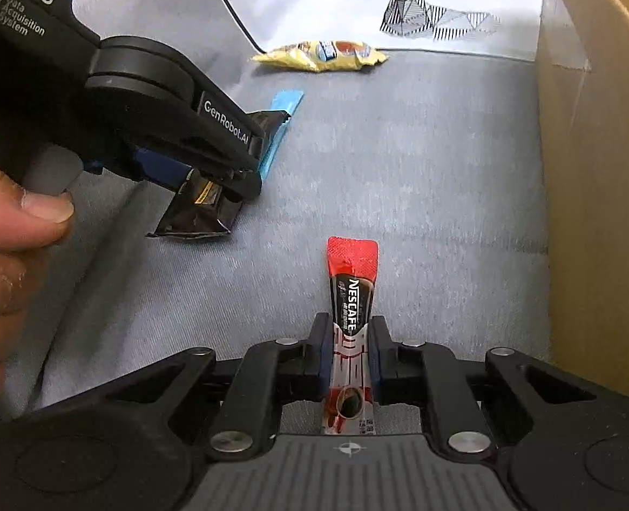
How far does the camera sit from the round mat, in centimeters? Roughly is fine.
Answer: Round mat not visible.
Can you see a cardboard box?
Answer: Yes.
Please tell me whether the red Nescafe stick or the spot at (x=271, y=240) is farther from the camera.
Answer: The spot at (x=271, y=240).
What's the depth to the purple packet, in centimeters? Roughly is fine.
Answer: Not in the image.
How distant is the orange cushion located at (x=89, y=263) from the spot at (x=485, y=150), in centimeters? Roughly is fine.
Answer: Not in this picture.
